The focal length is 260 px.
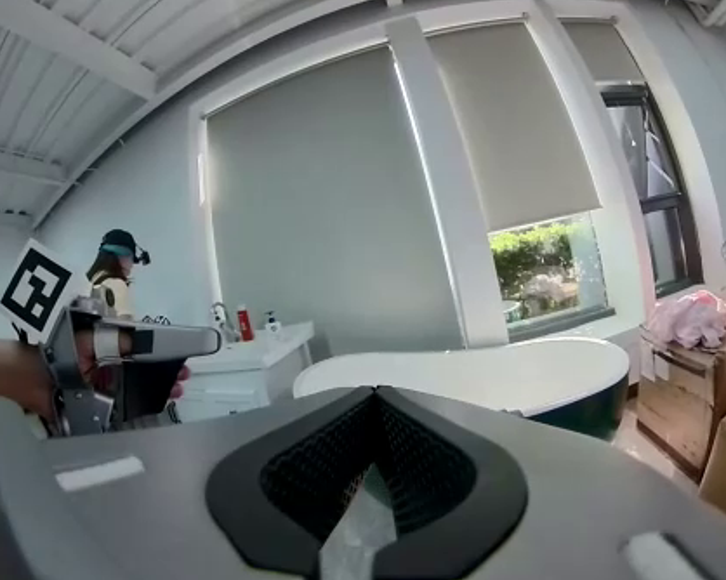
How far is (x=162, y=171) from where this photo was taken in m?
1.675

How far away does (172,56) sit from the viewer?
4.068 feet

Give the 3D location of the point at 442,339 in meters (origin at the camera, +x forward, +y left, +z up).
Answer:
(1.436, -0.442, -0.285)

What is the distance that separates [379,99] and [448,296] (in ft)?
4.207

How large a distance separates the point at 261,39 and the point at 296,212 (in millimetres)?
1220

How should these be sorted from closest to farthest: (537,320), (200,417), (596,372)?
(596,372) → (200,417) → (537,320)

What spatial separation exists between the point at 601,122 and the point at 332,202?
1.626 metres

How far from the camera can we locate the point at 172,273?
171.5cm

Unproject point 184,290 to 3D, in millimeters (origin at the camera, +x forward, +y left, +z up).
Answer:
(1695, 1269, -31)

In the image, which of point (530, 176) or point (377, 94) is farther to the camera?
point (377, 94)

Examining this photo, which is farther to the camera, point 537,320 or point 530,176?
point 537,320

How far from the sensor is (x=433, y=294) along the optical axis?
4.676 feet

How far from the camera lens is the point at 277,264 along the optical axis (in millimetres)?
1628

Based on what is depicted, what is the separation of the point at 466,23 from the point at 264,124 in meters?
1.566

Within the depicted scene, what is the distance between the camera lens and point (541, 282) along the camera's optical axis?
1436 mm

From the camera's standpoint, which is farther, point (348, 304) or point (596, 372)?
point (348, 304)

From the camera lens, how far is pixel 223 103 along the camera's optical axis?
1603mm

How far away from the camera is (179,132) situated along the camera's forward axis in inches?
62.92

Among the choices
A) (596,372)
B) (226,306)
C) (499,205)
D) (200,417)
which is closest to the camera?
(596,372)

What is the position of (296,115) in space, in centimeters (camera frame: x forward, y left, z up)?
(151.4, 47.0, 116.2)

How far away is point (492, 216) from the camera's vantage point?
1.288 metres

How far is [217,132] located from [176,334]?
2.151m

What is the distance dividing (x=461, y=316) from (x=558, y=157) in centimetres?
109.7
